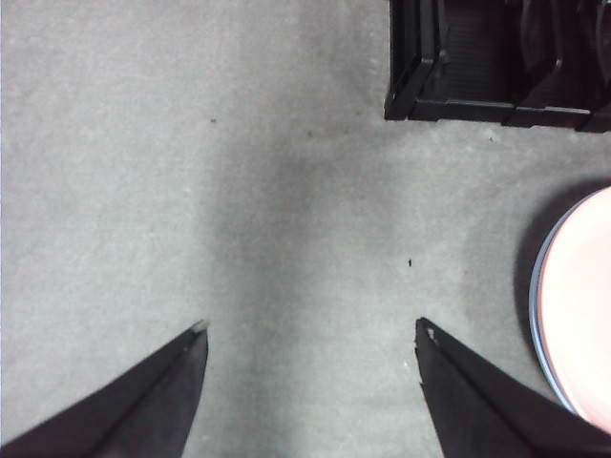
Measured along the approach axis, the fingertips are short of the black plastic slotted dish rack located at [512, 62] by 27.3 centimetres.
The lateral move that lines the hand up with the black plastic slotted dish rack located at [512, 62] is 16.0 centimetres right.
